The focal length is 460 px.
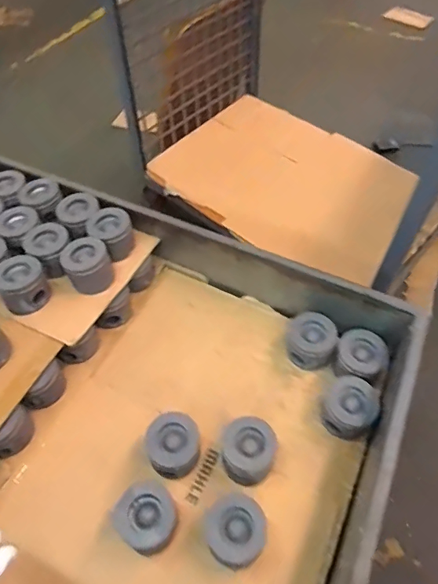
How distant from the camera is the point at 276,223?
1754 millimetres

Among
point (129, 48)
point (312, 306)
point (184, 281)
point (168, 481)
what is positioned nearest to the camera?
point (168, 481)

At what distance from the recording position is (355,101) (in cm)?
216.4

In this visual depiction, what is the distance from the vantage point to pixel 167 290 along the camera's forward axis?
1.048 meters

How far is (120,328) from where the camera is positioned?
3.247ft

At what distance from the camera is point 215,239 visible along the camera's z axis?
96.0cm

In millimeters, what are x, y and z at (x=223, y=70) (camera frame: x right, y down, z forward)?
(18, -933, 1875)

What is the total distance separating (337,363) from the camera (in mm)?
908

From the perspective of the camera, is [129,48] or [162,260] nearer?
[162,260]

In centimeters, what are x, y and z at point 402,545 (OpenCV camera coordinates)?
(49.6, 68.4, 130.0)

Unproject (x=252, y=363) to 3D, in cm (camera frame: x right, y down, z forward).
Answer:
(6.9, 14.5, 96.5)

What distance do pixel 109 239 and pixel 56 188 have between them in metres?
0.223

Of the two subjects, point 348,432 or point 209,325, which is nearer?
point 348,432

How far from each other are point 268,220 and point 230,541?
1241mm

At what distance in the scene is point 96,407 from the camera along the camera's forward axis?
2.971 feet

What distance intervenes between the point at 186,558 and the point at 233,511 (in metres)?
0.128

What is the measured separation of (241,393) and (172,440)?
0.191m

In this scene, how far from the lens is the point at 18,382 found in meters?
0.819

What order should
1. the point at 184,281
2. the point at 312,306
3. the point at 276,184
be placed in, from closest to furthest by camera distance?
the point at 312,306, the point at 184,281, the point at 276,184

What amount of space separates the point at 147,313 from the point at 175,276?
11.1 cm

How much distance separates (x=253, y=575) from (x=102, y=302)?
53.4 cm

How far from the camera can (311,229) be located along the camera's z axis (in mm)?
1738

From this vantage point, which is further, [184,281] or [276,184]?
[276,184]
